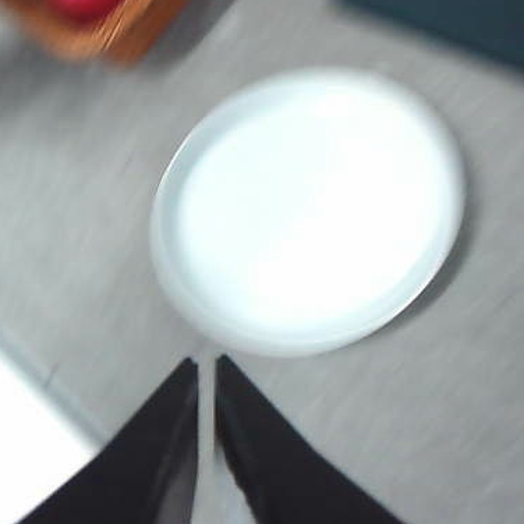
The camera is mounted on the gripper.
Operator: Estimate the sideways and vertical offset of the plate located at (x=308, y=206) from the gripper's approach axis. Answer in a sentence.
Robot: You'd move 0.065 meters right and 0.058 meters down.
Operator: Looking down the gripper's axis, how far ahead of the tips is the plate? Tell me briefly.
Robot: 0.266 meters in the pointing direction.
